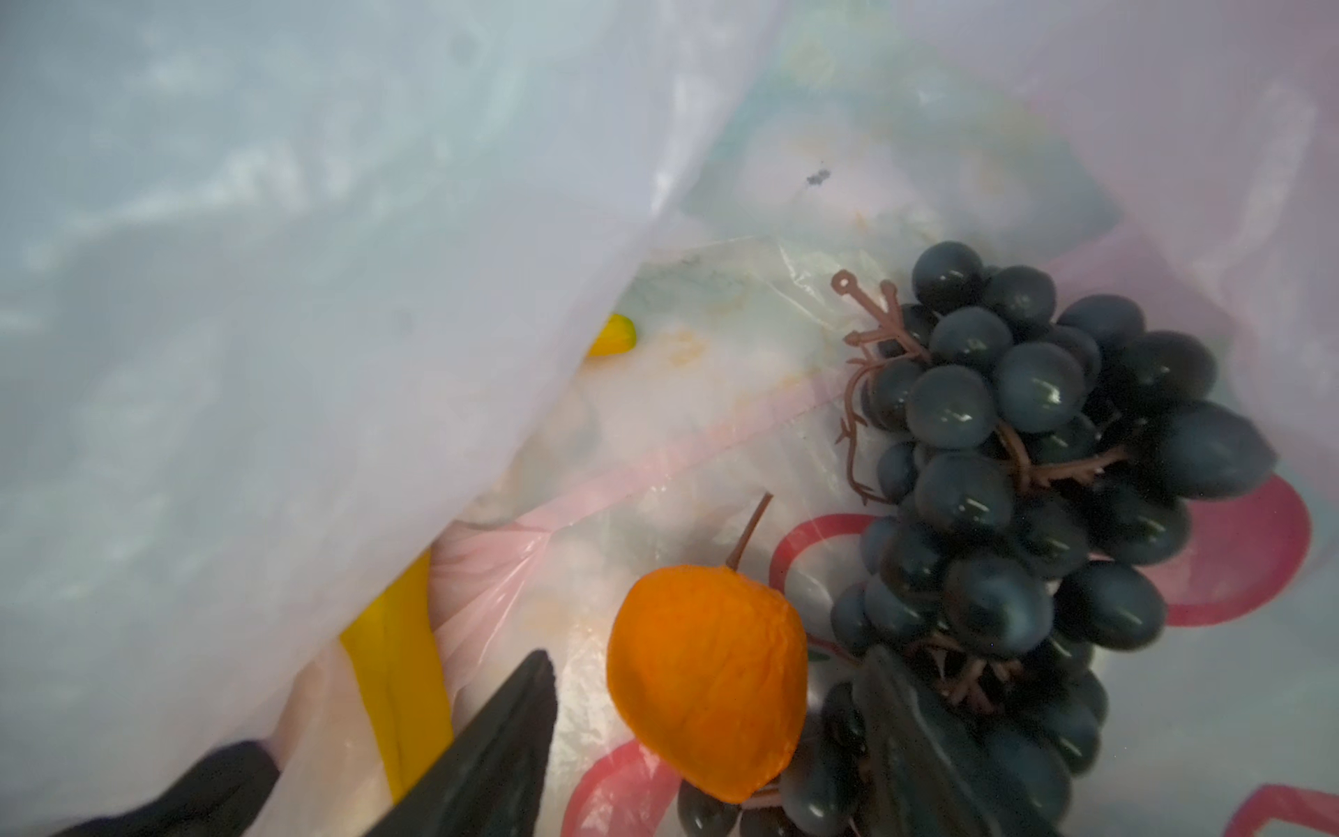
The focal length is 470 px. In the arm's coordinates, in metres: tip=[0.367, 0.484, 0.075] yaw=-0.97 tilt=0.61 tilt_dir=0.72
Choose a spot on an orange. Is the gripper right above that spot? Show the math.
Orange: at (707, 681)
Spot straight below the gripper: (701, 658)
Offset right in the image ≈ 0.001 m
Offset up in the image ≈ -0.004 m
Image right, in the arm's axes = (cos(yaw), sin(yaw)) = (cos(-0.97), sin(-0.97)) = (0.565, -0.825)
Image up, in the arm's axes = (-sin(yaw), cos(yaw)) = (0.825, 0.565)
Move = offset right × image right + offset up × image up = 0.001 × (0.565, -0.825) + (-0.004) × (0.825, 0.565) = (-0.003, -0.003) m
Target = tip + move = (0.367, 0.484) + (-0.003, -0.003) = (0.364, 0.481) m
Length of the move = √((-0.003)² + (-0.003)²) = 0.004 m
Lined up (within 0.02 m)? 0.004 < 0.02, so yes
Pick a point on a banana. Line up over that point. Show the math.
Banana: at (394, 668)
Spot straight below the gripper: (701, 658)
Offset right in the image ≈ -0.086 m
Offset up in the image ≈ -0.010 m
Image right, in the arm's axes = (cos(yaw), sin(yaw)) = (cos(-0.97), sin(-0.97)) = (0.565, -0.825)
Image up, in the arm's axes = (-sin(yaw), cos(yaw)) = (0.825, 0.565)
Move = offset right × image right + offset up × image up = -0.086 × (0.565, -0.825) + (-0.010) × (0.825, 0.565) = (-0.057, 0.065) m
Target = tip + move = (0.367, 0.484) + (-0.057, 0.065) = (0.310, 0.549) m
Length of the move = √((-0.057)² + 0.065²) = 0.086 m
Lined up already (within 0.02 m)? 0.086 ≥ 0.02, so no
